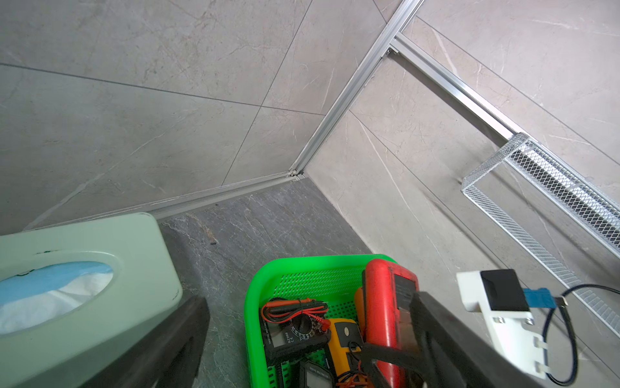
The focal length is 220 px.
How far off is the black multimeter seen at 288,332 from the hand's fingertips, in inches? 9.8 inches
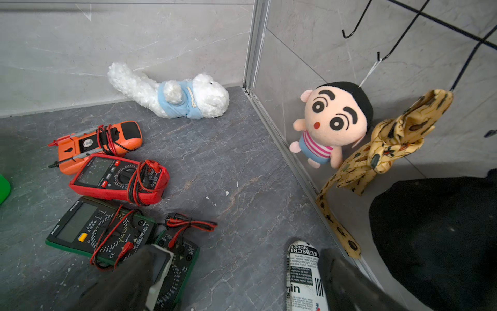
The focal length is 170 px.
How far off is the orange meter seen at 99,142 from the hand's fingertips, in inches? 17.4 inches
